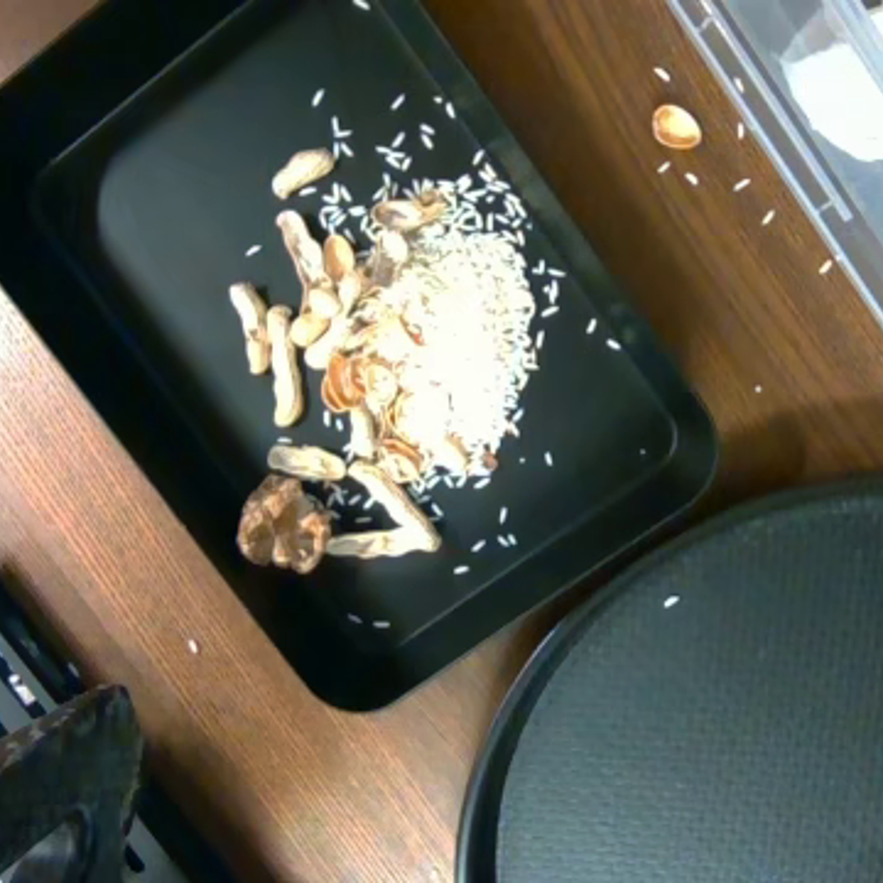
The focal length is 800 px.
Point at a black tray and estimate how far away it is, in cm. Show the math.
Pixel: (109, 160)
Opposite edges: (130, 453), (525, 157)
Size in pixels = √((525 - 130)² + (453 - 157)²) = 494 px
Real size ≈ 19.4 cm
Distance from the camera = focal length · real size / size in pixels = 800 · 19.4 / 494 = 31.4 cm
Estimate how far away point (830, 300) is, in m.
0.324
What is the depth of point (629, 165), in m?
0.321
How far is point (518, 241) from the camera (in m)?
0.323
